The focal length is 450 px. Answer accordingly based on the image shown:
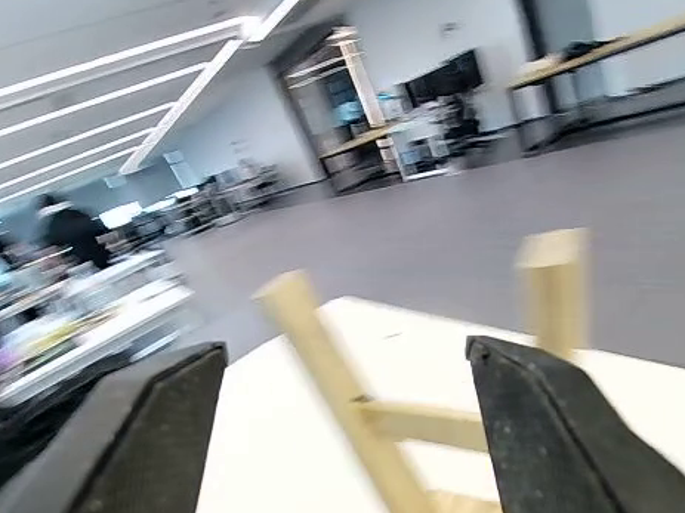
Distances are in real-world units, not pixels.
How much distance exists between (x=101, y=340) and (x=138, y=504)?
4.822 ft

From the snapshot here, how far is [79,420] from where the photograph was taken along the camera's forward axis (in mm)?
65

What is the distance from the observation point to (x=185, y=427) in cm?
7.7

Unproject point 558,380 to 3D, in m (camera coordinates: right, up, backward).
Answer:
(0.034, -0.020, -0.068)

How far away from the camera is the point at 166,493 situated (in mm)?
69

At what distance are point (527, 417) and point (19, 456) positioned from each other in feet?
1.10

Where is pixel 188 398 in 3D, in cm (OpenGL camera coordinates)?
(-2.8, -2.6, -8.0)

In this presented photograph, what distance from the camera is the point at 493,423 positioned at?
0.279 feet

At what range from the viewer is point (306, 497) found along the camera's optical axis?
41.8cm

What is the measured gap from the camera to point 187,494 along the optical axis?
0.08m

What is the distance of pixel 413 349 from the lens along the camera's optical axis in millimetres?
581

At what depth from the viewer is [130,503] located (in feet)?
0.20

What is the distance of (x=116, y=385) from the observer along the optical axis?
0.237ft

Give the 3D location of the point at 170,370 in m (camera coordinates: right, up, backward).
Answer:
(-0.030, -0.020, -0.078)

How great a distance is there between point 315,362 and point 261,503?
0.27 metres
